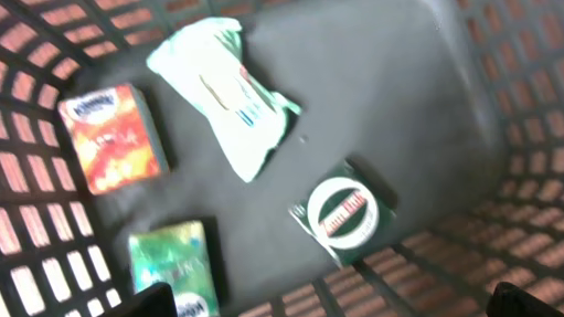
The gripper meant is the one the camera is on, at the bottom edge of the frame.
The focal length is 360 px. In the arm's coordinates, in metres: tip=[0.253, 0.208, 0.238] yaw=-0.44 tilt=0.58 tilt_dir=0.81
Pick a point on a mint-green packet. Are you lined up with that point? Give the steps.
Mint-green packet: pixel (168, 250)
Spot straight below the gripper: (277, 238)
Error right in the image: about -0.081 m
Error up in the image: about -0.006 m
Image right, in the arm's axes = (cos(yaw), sin(yaw)) = (cos(-0.44), sin(-0.44)) = (0.905, -0.426)
Image up, in the arm's axes = (-sin(yaw), cos(yaw)) = (0.426, 0.905)
Move = error right * image right + error up * image up = -0.081 * (0.905, -0.426) + (-0.006) * (0.426, 0.905) = (-0.076, 0.029) m
Target = tip + move = (0.253, 0.208) + (-0.076, 0.029) = (0.177, 0.237) m
Distance to move = sqrt((-0.076)^2 + 0.029^2) = 0.081 m
Lined up (within 0.02 m)? 0.081 >= 0.02, so no
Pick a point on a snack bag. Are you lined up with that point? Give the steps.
Snack bag: pixel (107, 120)
Spot straight below the gripper: (277, 238)
Error right in the image: about -0.129 m
Error up in the image: about 0.088 m
Image right, in the arm's axes = (cos(yaw), sin(yaw)) = (cos(-0.44), sin(-0.44)) = (0.905, -0.426)
Image up, in the arm's axes = (-sin(yaw), cos(yaw)) = (0.426, 0.905)
Move = error right * image right + error up * image up = -0.129 * (0.905, -0.426) + 0.088 * (0.426, 0.905) = (-0.079, 0.135) m
Target = tip + move = (0.253, 0.208) + (-0.079, 0.135) = (0.174, 0.343) m
Distance to move = sqrt((-0.079)^2 + 0.135^2) = 0.156 m
Lined up (within 0.02 m)? 0.156 >= 0.02, so no
